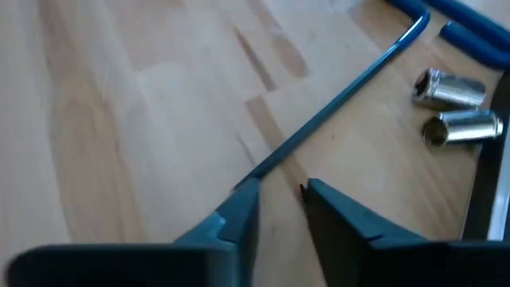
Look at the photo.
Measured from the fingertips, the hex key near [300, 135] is one inch away.
